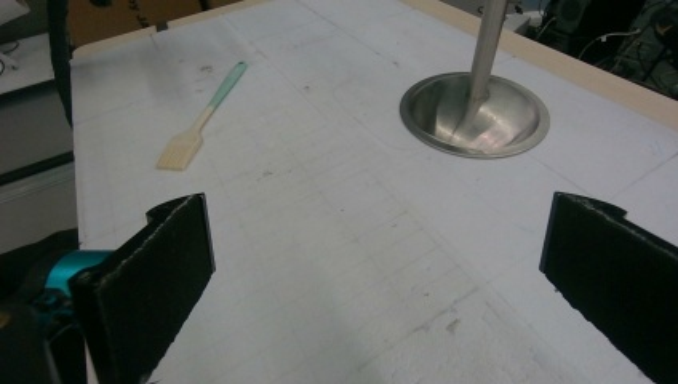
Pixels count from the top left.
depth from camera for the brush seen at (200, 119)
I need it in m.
0.388 m
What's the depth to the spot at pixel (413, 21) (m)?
0.521 m
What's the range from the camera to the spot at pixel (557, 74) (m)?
0.396 m
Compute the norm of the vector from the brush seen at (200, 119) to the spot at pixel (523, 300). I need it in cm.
35.3 cm
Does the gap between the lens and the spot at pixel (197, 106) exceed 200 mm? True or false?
True
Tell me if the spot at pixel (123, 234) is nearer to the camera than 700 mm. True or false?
True
